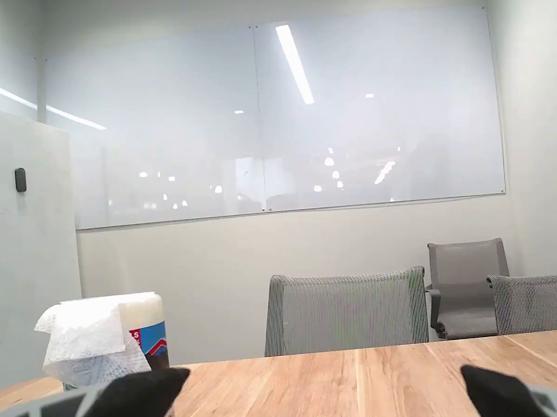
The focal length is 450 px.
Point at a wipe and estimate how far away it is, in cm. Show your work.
Location: (89, 350)
Edge pixels: (47, 349), (131, 334)
Apparent size = √((131 − 47)² + (349 − 334)²) = 85 px
True size ≈ 7.7 cm
Depth = focal length × true size / apparent size = 450 × 7.7 / 85 = 40.8 cm
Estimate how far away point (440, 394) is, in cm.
69.9
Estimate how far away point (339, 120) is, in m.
2.79
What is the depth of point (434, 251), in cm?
263.3
